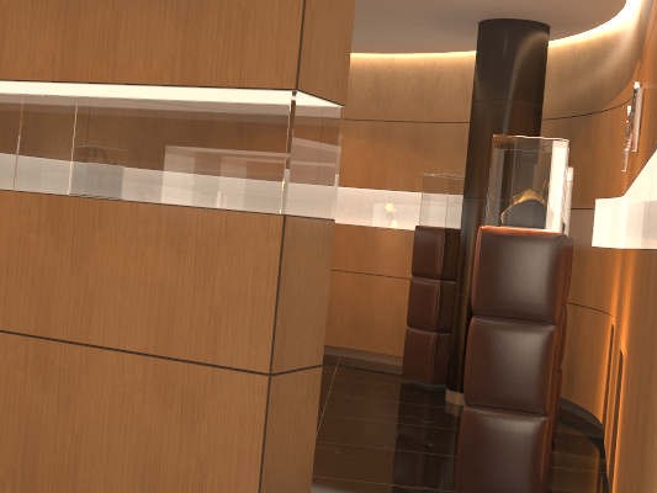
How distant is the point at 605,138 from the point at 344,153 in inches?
139

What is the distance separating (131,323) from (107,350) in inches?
5.3

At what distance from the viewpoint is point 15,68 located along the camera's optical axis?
3.96 meters

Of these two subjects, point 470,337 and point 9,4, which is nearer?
point 9,4

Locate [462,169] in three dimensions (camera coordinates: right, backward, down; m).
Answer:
(1.37, -11.22, -0.79)

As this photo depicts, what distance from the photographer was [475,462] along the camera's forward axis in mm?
5954

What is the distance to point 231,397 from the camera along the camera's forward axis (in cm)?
357

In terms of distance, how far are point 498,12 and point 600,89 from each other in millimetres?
1141

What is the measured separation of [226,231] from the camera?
3589 millimetres

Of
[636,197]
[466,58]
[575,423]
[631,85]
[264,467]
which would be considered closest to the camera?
[264,467]

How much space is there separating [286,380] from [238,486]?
0.37 meters

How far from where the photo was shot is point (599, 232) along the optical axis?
919 centimetres

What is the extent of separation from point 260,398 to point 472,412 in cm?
267

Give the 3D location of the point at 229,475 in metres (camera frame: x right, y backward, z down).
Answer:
(-0.32, -3.57, 0.74)

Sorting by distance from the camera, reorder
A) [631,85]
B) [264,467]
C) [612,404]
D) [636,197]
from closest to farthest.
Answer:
[264,467]
[636,197]
[612,404]
[631,85]

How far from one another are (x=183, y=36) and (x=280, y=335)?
3.49 ft

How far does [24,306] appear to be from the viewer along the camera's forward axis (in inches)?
154

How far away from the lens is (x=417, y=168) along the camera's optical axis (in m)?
11.6

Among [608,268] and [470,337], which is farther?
[608,268]

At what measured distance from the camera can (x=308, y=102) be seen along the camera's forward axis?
3.59 meters

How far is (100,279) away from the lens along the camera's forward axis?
379 centimetres

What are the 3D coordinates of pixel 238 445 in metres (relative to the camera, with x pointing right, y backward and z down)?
(-0.29, -3.56, 0.64)
